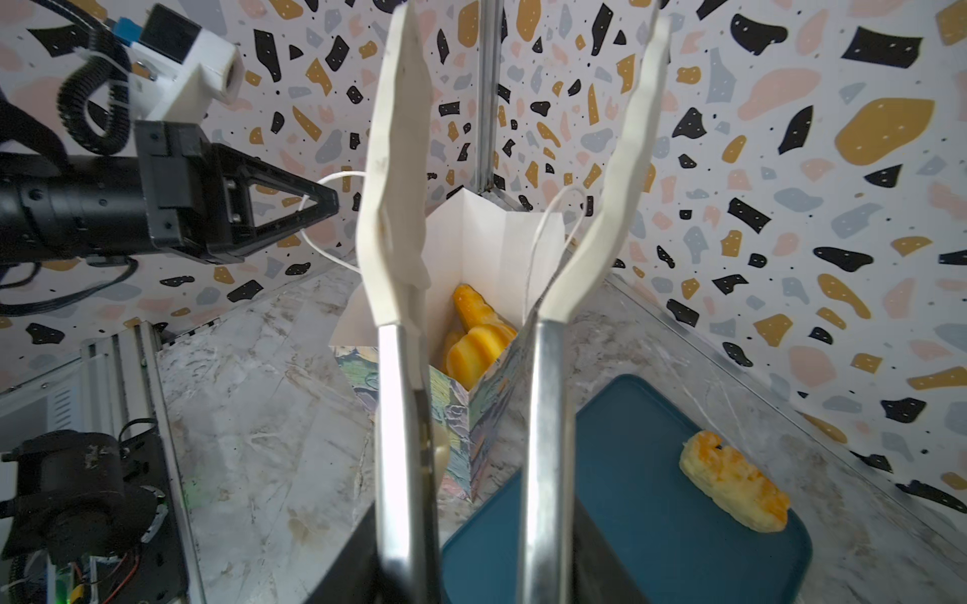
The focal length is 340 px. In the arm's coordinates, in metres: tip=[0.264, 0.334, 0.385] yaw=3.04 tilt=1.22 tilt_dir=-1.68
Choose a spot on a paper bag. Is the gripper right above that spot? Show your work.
Paper bag: pixel (478, 237)
Spot straight below the gripper: (469, 602)
Error right in the image ~ 0.001 m
Error up in the image ~ 0.286 m
Image right, in the arm's axes = (cos(yaw), sin(yaw)) = (cos(3.04), sin(3.04)) = (-0.995, 0.101)
Image up, in the arm's axes = (-sin(yaw), cos(yaw)) = (-0.101, -0.995)
Move = error right * image right + error up * image up = 0.001 * (-0.995, 0.101) + 0.286 * (-0.101, -0.995) = (-0.030, -0.284) m
New position = tip + move = (0.264, 0.334) + (-0.030, -0.284) = (0.234, 0.050) m
Distance to move = sqrt((-0.030)**2 + (-0.284)**2) = 0.286 m
Lined up (within 0.02 m)? 0.286 >= 0.02, so no
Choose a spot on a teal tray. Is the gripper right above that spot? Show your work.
Teal tray: pixel (690, 554)
Spot straight below the gripper: (469, 602)
Error right in the image ~ 0.251 m
Error up in the image ~ 0.043 m
Image right, in the arm's axes = (cos(yaw), sin(yaw)) = (cos(3.04), sin(3.04)) = (-0.995, 0.101)
Image up, in the arm's axes = (-sin(yaw), cos(yaw)) = (-0.101, -0.995)
Move = error right * image right + error up * image up = 0.251 * (-0.995, 0.101) + 0.043 * (-0.101, -0.995) = (-0.254, -0.017) m
New position = tip + move = (0.264, 0.334) + (-0.254, -0.017) = (0.010, 0.317) m
Distance to move = sqrt((-0.254)**2 + (-0.017)**2) = 0.255 m
Lined up (within 0.02 m)? 0.255 >= 0.02, so no
